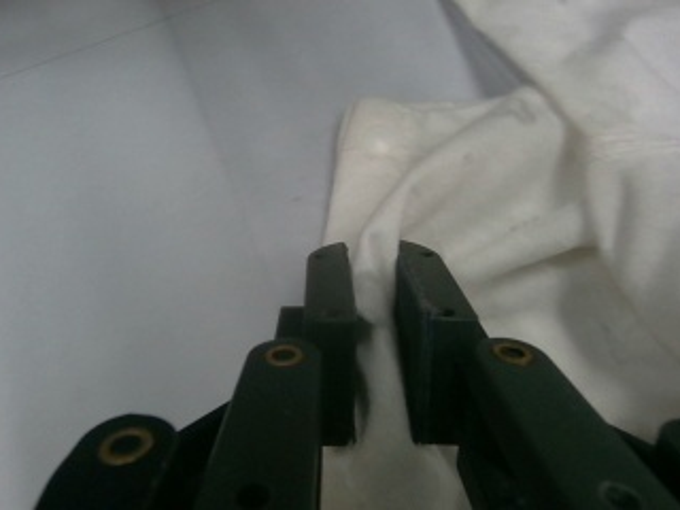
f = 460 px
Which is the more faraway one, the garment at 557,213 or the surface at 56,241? Out of the garment at 557,213 and the surface at 56,241, the one further from the camera is the surface at 56,241.
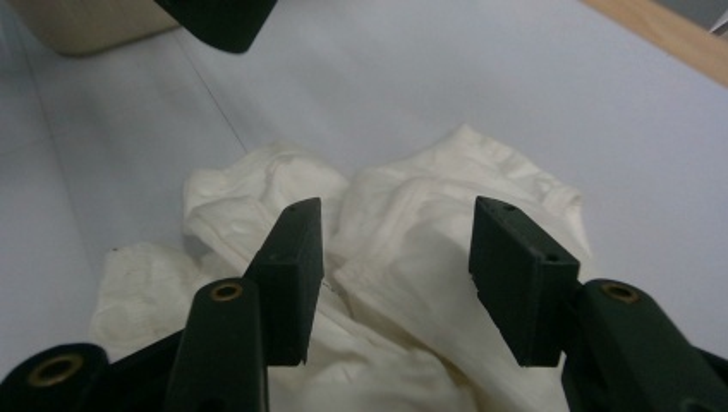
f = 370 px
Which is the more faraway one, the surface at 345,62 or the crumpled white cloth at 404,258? Out of the surface at 345,62 and the crumpled white cloth at 404,258, the one further from the camera is the surface at 345,62.
